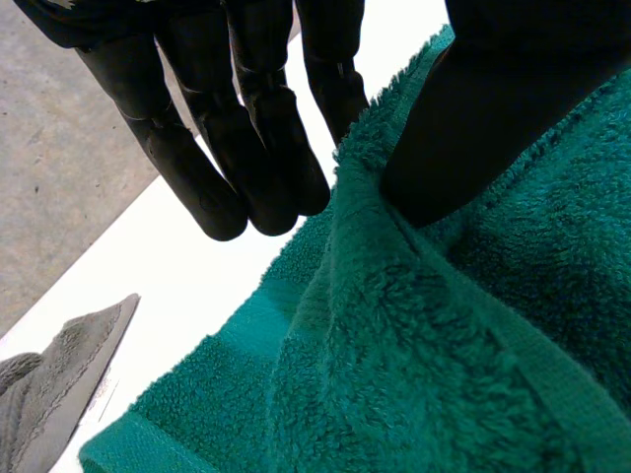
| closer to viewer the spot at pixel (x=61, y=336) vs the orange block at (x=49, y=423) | orange block not visible |
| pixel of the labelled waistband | not in the image |
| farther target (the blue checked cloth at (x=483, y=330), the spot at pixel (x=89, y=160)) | not in this picture |
| grey cloth position in the image | (x=49, y=385) |
